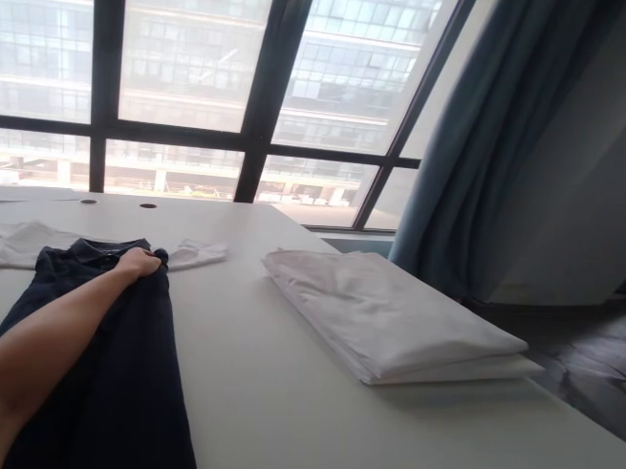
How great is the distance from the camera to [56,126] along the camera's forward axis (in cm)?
106.4

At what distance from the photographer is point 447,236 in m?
2.21

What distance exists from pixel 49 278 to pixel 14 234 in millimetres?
251

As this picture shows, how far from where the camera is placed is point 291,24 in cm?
136.2

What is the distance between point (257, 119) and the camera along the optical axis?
1467 millimetres

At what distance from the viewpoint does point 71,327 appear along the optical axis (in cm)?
25.2

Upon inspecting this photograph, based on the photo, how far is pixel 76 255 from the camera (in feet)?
1.58

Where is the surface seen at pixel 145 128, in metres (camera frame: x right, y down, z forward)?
(-0.789, -0.699, 1.299)

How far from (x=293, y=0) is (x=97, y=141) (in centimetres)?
124.1

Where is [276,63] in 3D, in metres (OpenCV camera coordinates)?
(-0.149, -1.069, 1.397)

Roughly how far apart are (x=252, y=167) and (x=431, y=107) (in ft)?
3.82

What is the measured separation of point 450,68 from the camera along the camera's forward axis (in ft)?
6.51

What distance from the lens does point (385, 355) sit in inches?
18.04

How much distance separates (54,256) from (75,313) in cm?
30.2

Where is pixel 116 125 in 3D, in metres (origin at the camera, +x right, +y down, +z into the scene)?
(-0.904, -0.703, 1.215)

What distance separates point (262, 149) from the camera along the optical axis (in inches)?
60.86
